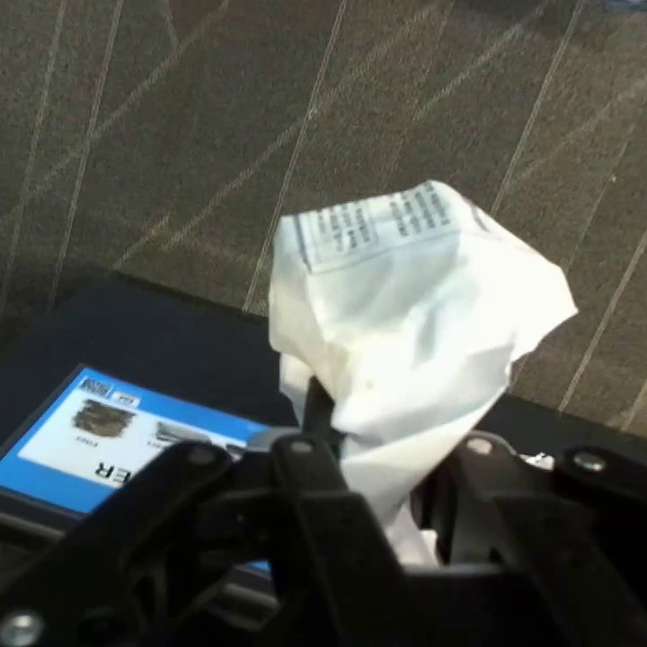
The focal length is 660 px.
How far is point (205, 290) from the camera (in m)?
1.099
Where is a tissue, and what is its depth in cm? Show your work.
Position in the image: (399, 315)
Edge pixels: (269, 284), (490, 407)
Apparent size = sqrt((490 - 269)^2 + (407 - 284)^2) = 253 px
Actual size: about 5.2 cm
Depth = focal length * actual size / apparent size = 660 * 5.2 / 253 = 13.6 cm
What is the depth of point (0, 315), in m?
1.153
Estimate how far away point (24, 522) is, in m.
0.407
